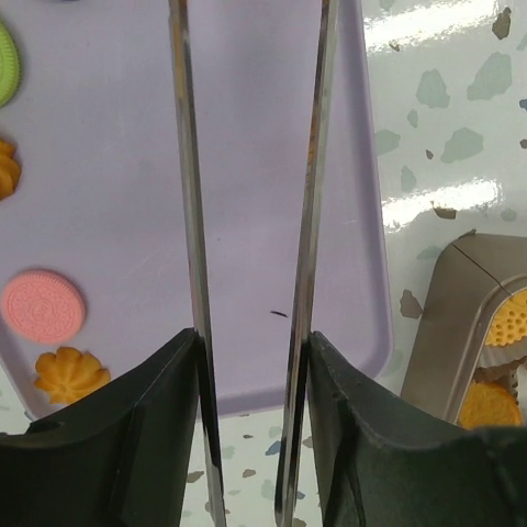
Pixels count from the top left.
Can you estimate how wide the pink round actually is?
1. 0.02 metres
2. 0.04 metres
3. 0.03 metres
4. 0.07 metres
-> 2
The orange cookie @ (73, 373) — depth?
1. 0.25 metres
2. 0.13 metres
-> 1
